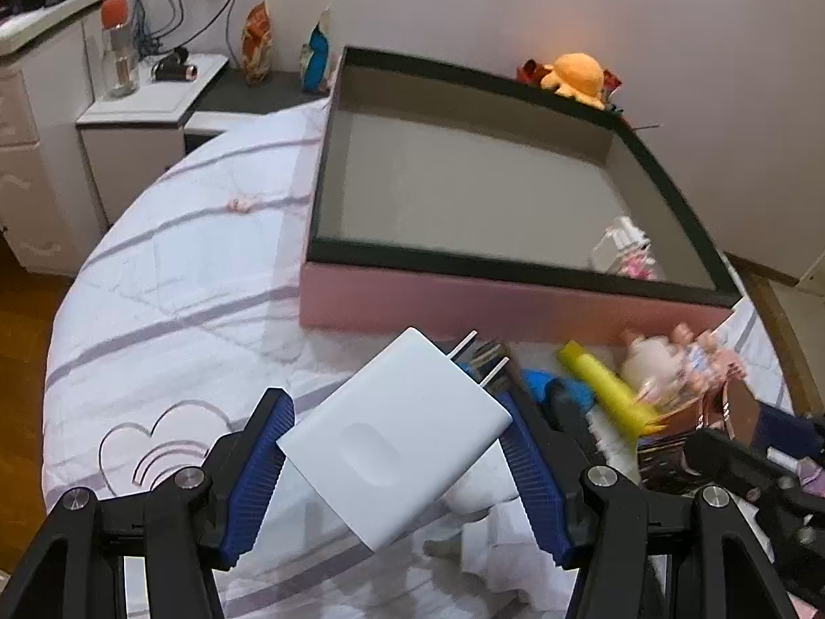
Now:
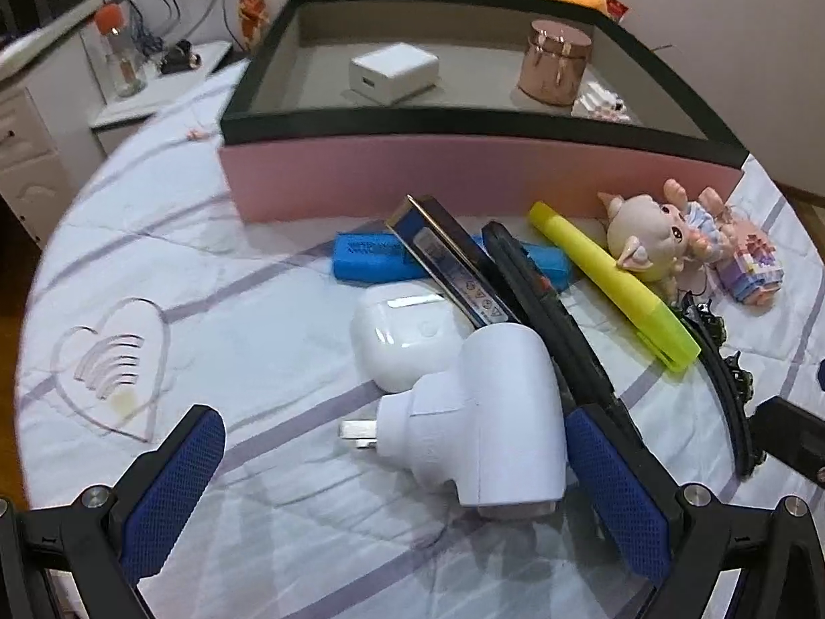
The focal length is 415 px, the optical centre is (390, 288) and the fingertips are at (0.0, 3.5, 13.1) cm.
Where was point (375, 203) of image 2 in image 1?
[433, 328]
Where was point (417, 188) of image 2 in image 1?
[471, 319]
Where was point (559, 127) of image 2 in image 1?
[601, 282]
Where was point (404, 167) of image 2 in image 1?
[465, 302]
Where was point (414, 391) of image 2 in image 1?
[492, 517]
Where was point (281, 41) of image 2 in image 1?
[335, 119]
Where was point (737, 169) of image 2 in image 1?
[730, 308]
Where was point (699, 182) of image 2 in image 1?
[701, 324]
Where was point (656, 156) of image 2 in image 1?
[672, 304]
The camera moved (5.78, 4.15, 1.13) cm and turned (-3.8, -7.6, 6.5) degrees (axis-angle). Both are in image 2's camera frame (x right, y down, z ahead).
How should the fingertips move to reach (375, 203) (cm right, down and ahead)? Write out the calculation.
In image 1: (433, 328)
Lens distortion: small
Without the rotation = (433, 328) rotated by (3.8, 7.6, -6.5) degrees = (492, 293)
Shift in x = 492 - 375 = 117 px
Pixels from centre = 492 - 390 = 102 px
Depth = (focal length * move right - pixels from centre * move ahead) / shift = (415 * 5.78 - 102 * 1.13) / 117 = (2398.7 - 115.26) / 117 = 2283.44 / 117 = 19.5 cm
Right of the camera = (x - centre x) * depth / focal length = (375 - 390) * 19.5 / 415 = -0.7 cm
Down from the camera = (y - centre y) * depth / focal length = (203 - 288) * 19.5 / 415 = -4.0 cm
From the fingertips = (right, down, depth) - fingertips = (-0.7, -4.0, 19.5) - (0.0, 3.5, 13.1) = (-0.7, -7.5, 6.4) cm
Between the fingers? no
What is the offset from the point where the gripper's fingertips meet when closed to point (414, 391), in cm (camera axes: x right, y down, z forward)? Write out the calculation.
In image 1: (492, 517)
Lens distortion: too large to triangulate
Depth ≈ 11.8 cm
Right of the camera = (x - centre x) * depth / focal length = (414 - 390) * 11.8 / 415 = 0.7 cm
Down from the camera = (y - centre y) * depth / focal length = (391 - 288) * 11.8 / 415 = 2.9 cm
From the fingertips = (right, down, depth) - fingertips = (0.7, 2.9, 11.8) - (0.0, 3.5, 13.1) = (0.7, -0.6, -1.3) cm
Between the fingers? yes
